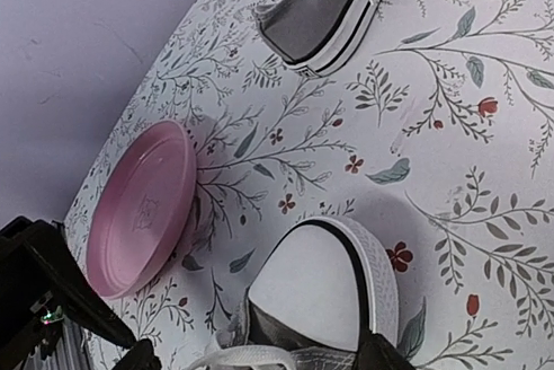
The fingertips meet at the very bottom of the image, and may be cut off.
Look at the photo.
sideways move to the pink plate at (144, 205) = Left 4.6 inches
gripper advance needed to reach the pink plate at (144, 205) = 10.9 inches
